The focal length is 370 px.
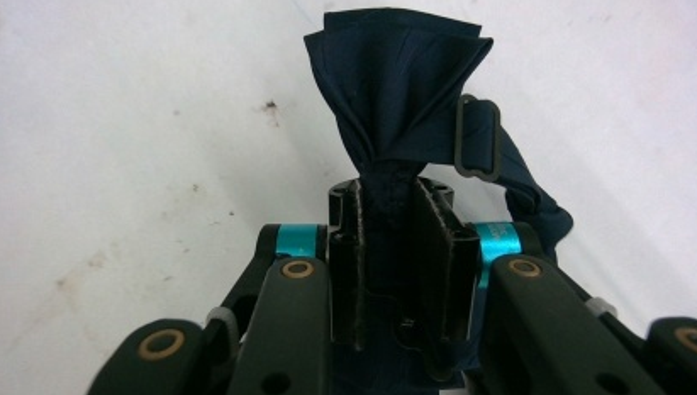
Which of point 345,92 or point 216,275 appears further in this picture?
point 216,275

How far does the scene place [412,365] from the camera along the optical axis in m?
0.090

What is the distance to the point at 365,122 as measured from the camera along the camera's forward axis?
9.6cm

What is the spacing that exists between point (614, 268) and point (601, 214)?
0.024 metres

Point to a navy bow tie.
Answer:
(401, 87)

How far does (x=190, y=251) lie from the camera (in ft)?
0.529

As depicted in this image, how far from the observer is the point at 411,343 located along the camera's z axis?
9.0 cm

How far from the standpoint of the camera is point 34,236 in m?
0.163

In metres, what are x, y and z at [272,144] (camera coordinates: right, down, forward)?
(-0.035, -0.024, 0.168)

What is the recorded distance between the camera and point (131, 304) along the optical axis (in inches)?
6.22

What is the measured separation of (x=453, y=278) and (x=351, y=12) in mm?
69

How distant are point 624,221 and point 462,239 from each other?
0.129 meters

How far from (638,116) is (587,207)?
5.0 centimetres

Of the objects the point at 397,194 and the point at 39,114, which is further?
the point at 39,114

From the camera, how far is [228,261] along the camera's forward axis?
6.30 inches

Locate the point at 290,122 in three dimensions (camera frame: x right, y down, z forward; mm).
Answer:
(-26, -34, 169)

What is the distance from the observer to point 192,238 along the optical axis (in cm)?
16.2

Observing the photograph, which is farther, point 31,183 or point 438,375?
point 31,183
